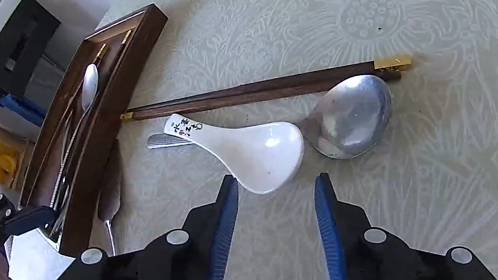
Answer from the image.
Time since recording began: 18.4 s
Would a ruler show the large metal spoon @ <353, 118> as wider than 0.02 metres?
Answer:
Yes
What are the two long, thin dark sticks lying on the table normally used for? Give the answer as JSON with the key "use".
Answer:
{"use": "picking up food to eat"}
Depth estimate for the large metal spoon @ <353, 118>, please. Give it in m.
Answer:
The depth is 0.137 metres.
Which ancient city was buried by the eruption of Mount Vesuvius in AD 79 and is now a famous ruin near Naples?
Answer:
The city was Pompeii.
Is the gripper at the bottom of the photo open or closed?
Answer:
Open
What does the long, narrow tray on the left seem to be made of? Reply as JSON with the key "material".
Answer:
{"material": "wood"}
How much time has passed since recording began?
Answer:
18.4 s
